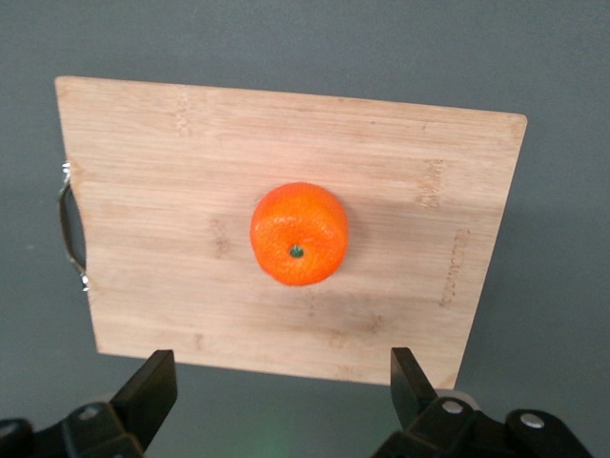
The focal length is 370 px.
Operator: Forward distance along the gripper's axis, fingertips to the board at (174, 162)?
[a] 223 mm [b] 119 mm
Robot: [b] 119 mm
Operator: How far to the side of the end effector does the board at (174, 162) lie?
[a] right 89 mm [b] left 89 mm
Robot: [b] left 89 mm
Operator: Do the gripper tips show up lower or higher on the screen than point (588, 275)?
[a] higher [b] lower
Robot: [b] lower
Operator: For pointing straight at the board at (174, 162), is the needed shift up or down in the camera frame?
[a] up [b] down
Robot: [a] up
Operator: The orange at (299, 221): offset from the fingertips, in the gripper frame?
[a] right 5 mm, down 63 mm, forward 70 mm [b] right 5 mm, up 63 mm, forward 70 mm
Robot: [b] right 5 mm, up 63 mm, forward 70 mm
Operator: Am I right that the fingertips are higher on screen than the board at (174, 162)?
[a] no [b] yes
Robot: [a] no
